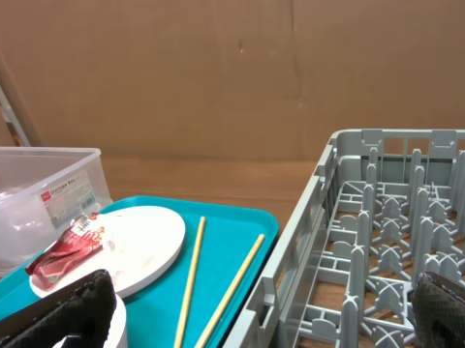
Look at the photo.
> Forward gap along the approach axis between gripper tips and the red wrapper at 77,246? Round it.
25 centimeters
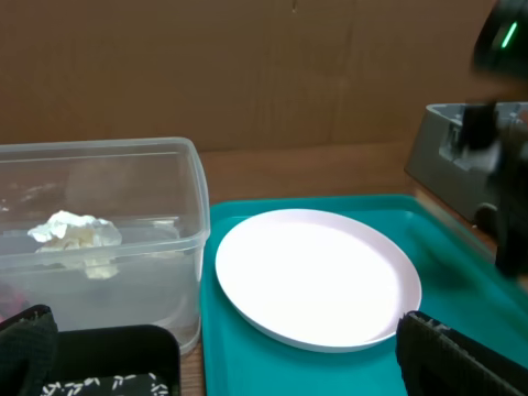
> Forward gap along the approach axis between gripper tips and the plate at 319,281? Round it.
20 centimeters
